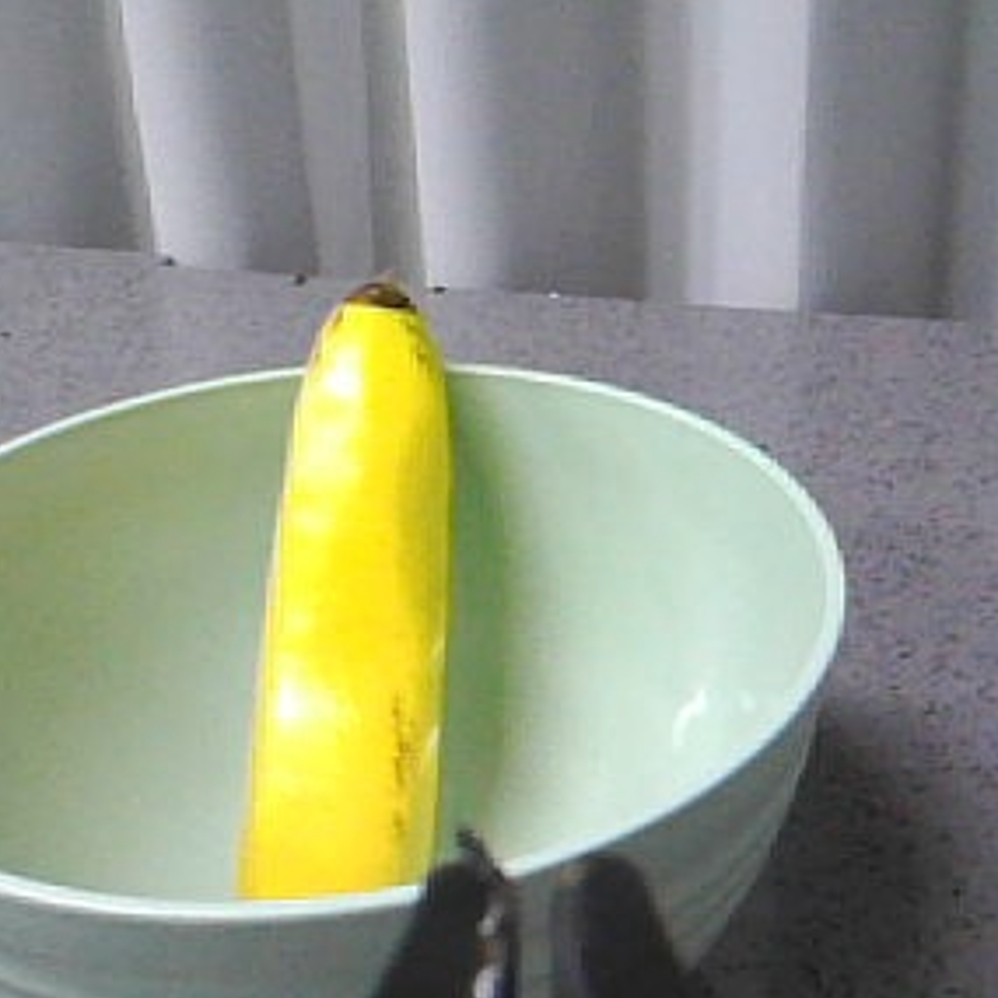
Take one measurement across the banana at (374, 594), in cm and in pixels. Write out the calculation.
Actual span ≈ 3.9 cm
Edges: (270, 587), (448, 600)
Span in the image = sqrt((448 - 270)^2 + (600 - 587)^2) = 178 px
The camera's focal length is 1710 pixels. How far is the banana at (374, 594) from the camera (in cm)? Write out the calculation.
Distance from the camera = focal length * actual span / span in the image = 1710 * 3.9 / 178 = 37.5 cm
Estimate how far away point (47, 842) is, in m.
0.356
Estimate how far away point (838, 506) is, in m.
0.541
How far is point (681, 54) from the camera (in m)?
0.681
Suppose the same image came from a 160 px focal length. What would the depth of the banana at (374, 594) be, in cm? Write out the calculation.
Distance from the camera = focal length * actual span / span in the image = 160 * 3.9 / 178 = 3.5 cm
